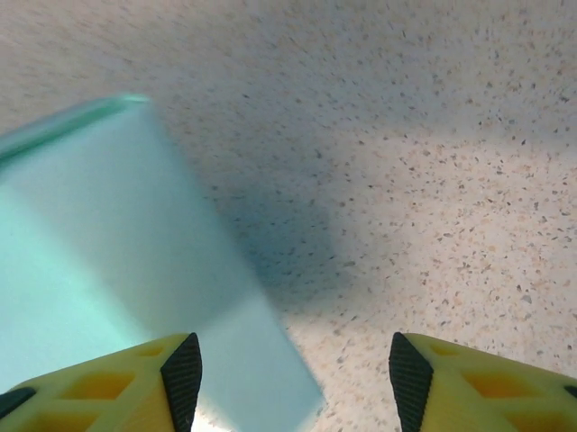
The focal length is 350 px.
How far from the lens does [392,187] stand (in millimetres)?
223

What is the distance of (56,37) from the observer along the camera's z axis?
0.30 metres

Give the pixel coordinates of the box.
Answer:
(99,252)

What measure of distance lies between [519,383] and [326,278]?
0.17 metres

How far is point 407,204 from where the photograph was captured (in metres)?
0.22

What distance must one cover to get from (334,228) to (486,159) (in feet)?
0.33

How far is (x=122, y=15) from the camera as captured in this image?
0.29 m

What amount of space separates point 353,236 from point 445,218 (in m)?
0.06

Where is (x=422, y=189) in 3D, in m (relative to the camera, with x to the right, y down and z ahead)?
(0.082, -0.019, 0.218)

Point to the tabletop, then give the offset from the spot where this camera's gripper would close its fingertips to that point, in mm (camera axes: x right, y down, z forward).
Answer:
[433, 180], offset (87, -59, 124)

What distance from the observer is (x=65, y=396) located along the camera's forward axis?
6.2cm

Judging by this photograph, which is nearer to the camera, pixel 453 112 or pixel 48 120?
pixel 453 112

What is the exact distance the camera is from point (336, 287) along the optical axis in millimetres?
226

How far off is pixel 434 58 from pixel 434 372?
21.4 cm

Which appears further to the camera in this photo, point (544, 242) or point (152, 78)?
point (152, 78)

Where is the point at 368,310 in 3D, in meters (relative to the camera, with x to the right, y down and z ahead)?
(0.049, 0.057, 0.220)

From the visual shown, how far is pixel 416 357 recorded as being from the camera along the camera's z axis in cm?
7.5

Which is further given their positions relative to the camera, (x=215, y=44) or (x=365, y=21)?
(x=215, y=44)

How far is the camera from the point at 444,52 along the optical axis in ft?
0.73
